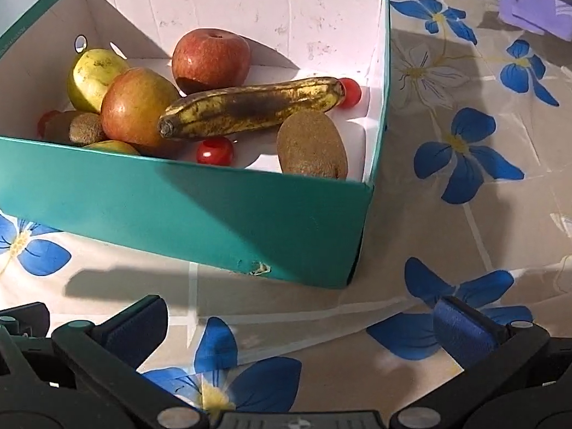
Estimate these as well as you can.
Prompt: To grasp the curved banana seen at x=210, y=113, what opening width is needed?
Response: 1.3 inches.

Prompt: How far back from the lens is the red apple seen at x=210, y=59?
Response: 11.5 inches.

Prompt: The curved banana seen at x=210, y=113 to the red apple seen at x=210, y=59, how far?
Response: 2.6 inches.

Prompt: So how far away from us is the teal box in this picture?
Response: 12.4 inches.

